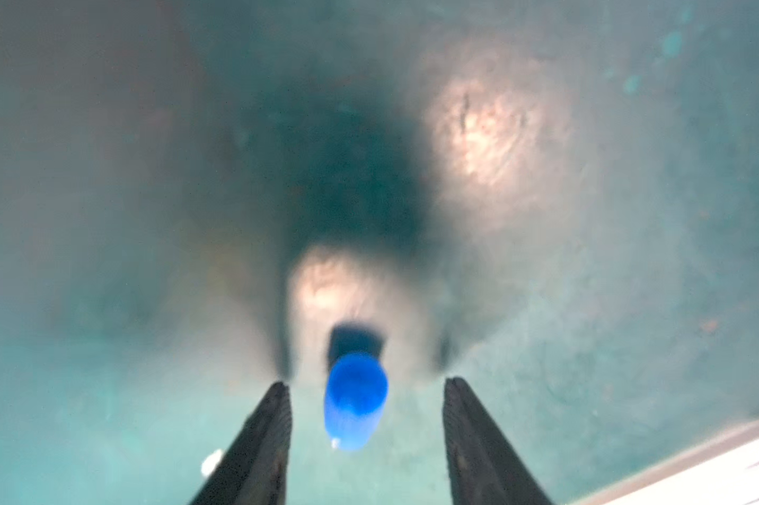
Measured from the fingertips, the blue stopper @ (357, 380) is 0.008 m away.
